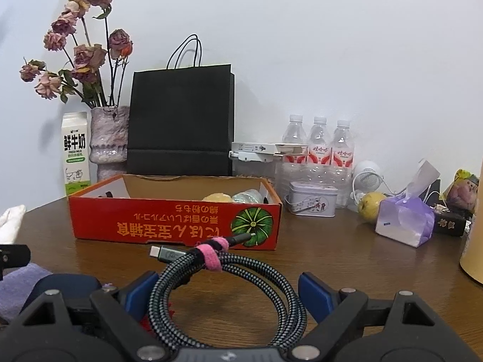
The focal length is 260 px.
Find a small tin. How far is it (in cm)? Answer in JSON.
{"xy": [310, 199], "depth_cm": 54.8}
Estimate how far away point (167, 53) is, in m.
0.62
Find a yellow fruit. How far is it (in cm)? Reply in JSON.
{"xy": [367, 207], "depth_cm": 49.8}
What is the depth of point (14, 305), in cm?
18.7
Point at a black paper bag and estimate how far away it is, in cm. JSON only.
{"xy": [182, 111], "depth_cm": 56.0}
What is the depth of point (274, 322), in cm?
22.7
